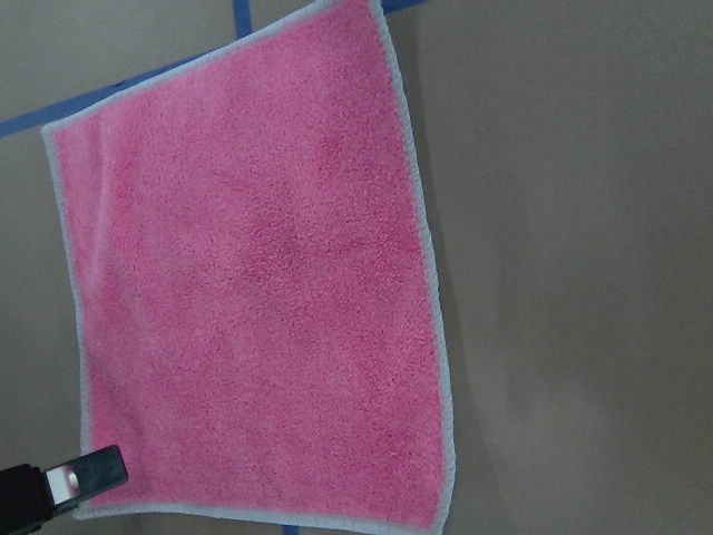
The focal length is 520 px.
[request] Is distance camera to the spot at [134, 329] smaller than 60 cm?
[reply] Yep.
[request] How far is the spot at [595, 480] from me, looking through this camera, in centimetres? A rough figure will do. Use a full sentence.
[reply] The camera sees the spot at [595, 480] at a depth of 20 cm.
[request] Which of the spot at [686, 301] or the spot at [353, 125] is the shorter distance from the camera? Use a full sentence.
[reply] From the camera's viewpoint, the closer of the spot at [686, 301] and the spot at [353, 125] is the spot at [686, 301].
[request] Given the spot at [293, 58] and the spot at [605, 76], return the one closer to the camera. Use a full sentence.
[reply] Out of the spot at [293, 58] and the spot at [605, 76], closest to the camera is the spot at [605, 76].
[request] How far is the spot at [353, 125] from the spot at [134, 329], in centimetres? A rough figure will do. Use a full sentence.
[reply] Taking depth into account, the spot at [353, 125] and the spot at [134, 329] are 18 cm apart.
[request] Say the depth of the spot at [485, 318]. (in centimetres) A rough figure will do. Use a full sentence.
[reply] The distance between the lens and the spot at [485, 318] is 22 cm.
